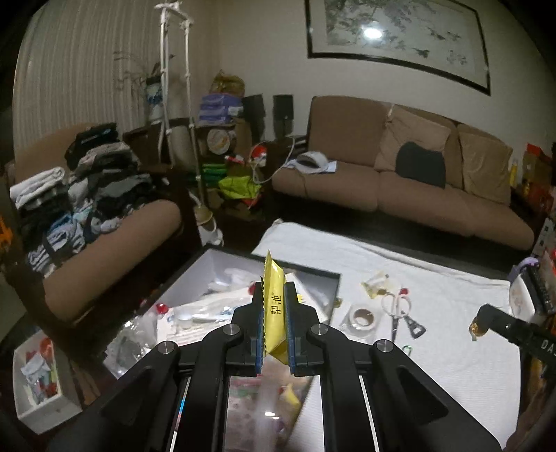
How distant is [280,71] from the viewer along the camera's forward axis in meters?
1.535

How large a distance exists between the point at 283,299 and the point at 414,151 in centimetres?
148.5

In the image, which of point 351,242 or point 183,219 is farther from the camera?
point 183,219

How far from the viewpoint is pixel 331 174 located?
1192 mm

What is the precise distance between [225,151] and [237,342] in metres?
1.790

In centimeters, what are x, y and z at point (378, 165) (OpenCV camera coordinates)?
(73.6, -45.4, 131.3)

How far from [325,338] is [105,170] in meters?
1.005

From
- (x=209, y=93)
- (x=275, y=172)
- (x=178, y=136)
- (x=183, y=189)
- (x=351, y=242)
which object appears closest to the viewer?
(x=351, y=242)

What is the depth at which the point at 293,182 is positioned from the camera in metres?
1.170

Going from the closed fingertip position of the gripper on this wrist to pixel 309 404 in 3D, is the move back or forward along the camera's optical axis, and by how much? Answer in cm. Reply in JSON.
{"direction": "forward", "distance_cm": 12.7}

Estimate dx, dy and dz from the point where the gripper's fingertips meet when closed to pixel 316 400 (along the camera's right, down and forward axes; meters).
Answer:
(0.071, 0.241, 0.131)

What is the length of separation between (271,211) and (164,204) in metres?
0.716

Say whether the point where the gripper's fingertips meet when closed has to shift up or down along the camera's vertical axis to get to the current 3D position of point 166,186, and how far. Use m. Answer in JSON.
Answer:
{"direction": "up", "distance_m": 0.233}

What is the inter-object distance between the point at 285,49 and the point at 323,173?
1.325m

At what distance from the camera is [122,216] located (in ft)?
2.422

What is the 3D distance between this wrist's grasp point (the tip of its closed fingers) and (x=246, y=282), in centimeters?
26.8

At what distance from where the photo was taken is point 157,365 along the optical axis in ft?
0.185

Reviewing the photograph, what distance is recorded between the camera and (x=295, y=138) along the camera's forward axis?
1396 mm

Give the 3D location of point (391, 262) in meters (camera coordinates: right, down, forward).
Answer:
(0.329, 0.088, 0.529)

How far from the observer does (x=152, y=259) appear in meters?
0.789

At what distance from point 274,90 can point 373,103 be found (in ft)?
2.922

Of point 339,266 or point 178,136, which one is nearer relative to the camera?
point 339,266

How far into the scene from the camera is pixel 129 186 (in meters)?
0.756

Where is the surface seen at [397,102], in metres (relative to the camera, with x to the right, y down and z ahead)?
(1.002, -1.033, 1.278)

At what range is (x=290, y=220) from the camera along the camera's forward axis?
132.2cm

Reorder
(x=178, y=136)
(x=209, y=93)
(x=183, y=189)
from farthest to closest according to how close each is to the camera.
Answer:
(x=209, y=93), (x=178, y=136), (x=183, y=189)

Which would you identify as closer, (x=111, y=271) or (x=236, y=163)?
(x=111, y=271)
